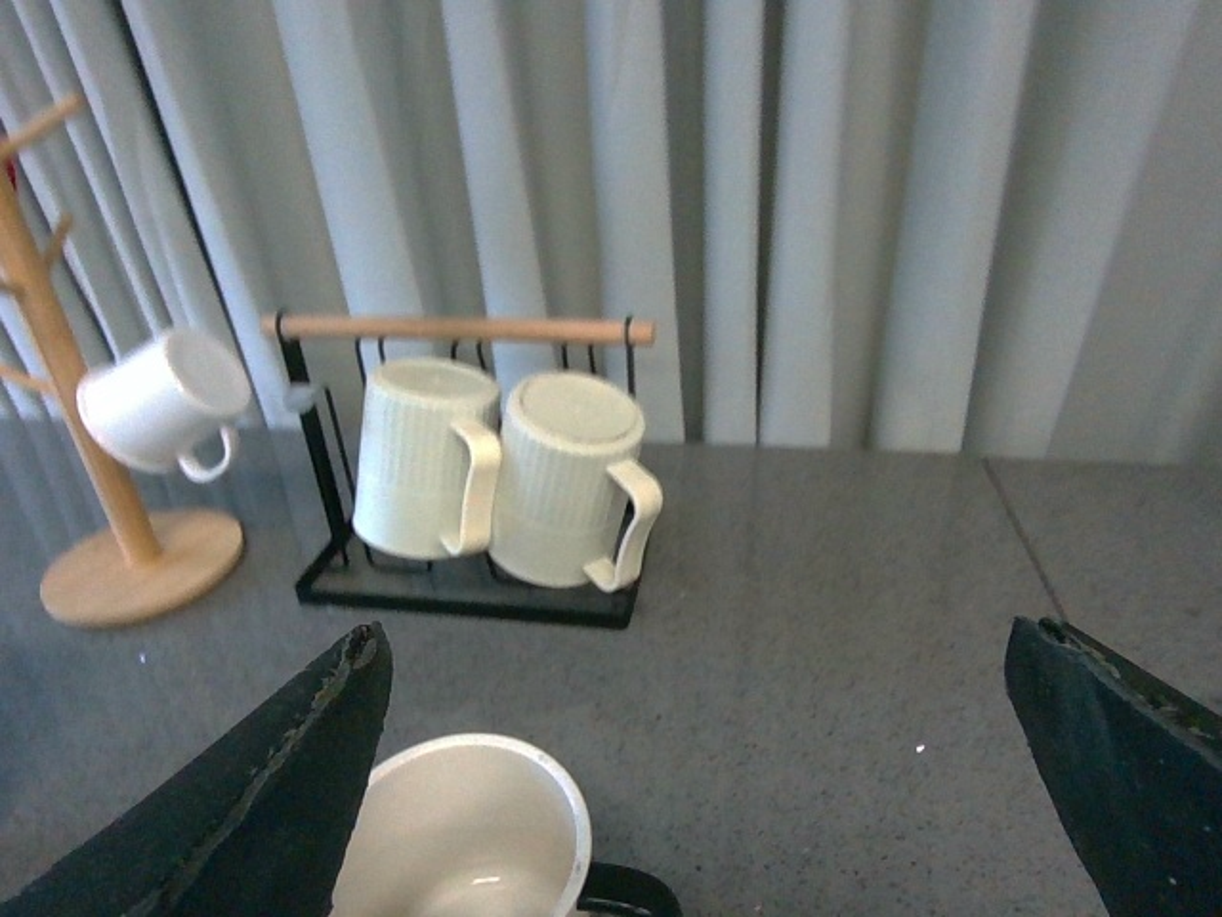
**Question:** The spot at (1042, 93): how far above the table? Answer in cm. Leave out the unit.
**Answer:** 28.1

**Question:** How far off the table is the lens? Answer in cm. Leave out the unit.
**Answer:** 31.7

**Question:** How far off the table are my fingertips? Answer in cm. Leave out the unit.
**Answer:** 24.9

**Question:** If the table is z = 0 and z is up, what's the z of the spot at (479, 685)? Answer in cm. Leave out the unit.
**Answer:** 0.0

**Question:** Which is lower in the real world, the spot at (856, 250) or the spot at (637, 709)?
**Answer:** spot at (637, 709)

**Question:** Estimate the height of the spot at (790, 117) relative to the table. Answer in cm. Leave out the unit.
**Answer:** 27.1

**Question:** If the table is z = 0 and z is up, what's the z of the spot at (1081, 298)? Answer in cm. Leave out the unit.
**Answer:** 13.6

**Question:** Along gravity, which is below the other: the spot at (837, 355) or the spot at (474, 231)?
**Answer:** spot at (837, 355)

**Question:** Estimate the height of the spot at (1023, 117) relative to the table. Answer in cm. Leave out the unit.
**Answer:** 26.5

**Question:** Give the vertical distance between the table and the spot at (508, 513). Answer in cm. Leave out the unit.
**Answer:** 9.9

